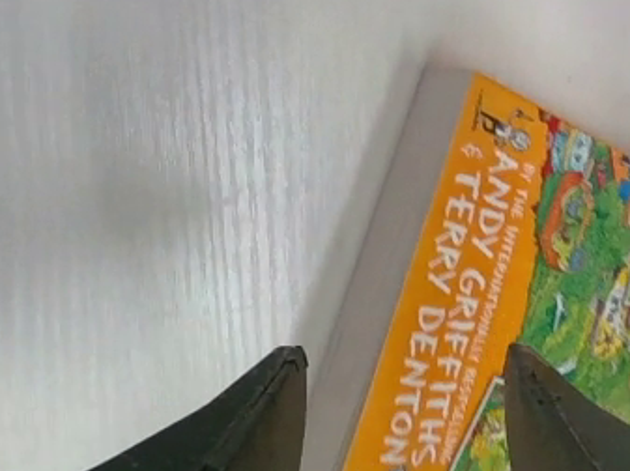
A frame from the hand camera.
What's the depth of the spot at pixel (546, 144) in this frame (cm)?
I'd say 22 cm.

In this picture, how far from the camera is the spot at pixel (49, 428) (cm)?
19 cm from the camera.

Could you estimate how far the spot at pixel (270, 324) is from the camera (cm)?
The camera is 21 cm from the spot at pixel (270, 324).

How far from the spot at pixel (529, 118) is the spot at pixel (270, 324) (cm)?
About 10 cm, straight-line.

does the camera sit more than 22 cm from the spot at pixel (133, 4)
no

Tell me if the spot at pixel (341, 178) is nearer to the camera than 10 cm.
no

